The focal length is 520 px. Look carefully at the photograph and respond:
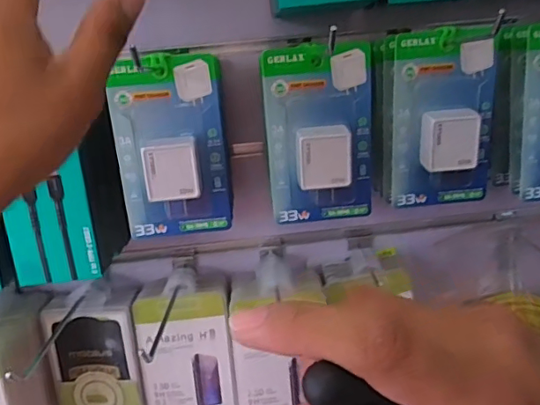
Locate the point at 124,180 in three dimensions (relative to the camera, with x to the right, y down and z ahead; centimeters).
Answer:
(-11.8, -1.8, 42.9)

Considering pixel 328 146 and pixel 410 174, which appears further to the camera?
pixel 410 174

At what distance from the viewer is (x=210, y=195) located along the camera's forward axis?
1.437ft

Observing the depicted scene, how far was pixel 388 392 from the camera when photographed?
6.42 inches

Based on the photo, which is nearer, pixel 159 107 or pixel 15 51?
pixel 15 51

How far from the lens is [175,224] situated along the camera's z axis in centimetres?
44.7

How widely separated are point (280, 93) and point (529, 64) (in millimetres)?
204

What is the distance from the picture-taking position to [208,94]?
40.6cm

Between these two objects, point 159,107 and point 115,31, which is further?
point 159,107

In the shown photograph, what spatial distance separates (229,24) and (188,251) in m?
0.242

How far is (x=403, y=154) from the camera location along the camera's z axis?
43.3 centimetres

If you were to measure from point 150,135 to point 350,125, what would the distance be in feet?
0.523

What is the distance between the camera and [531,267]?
56.8cm

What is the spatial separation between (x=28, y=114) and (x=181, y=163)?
0.189m

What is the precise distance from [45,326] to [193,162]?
24.8 cm

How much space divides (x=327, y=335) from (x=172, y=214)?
28.5 centimetres

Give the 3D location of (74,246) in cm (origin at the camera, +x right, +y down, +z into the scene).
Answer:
(-16.2, 3.5, 44.4)

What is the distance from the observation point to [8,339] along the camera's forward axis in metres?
0.479

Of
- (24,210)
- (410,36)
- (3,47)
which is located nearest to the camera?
(3,47)

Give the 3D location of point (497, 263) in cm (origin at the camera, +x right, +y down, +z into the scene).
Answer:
(24.7, 6.6, 56.9)

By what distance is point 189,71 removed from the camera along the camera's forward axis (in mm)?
397

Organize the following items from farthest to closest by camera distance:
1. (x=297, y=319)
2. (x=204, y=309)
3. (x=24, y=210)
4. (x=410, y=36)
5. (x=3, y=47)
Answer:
(x=204, y=309) → (x=24, y=210) → (x=410, y=36) → (x=3, y=47) → (x=297, y=319)

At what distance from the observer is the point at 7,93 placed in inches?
8.44
